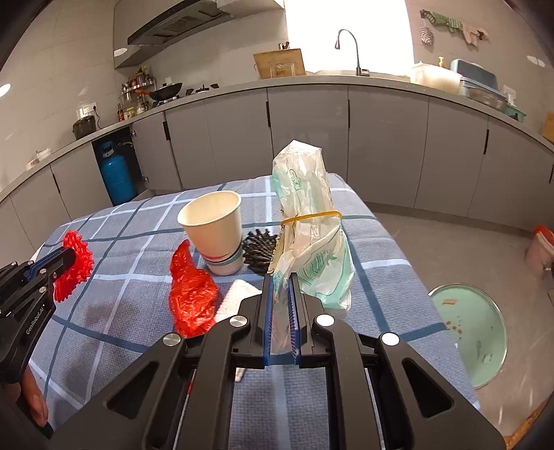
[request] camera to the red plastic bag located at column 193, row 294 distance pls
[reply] Approx. 18.6 cm
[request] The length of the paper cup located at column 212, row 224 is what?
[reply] Approx. 9.5 cm
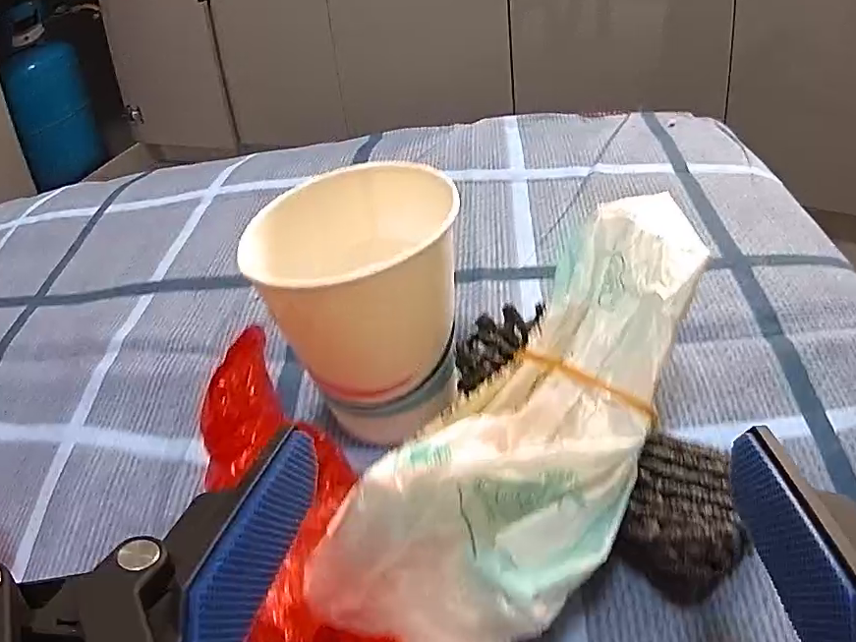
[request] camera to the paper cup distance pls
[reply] Approx. 20.2 cm
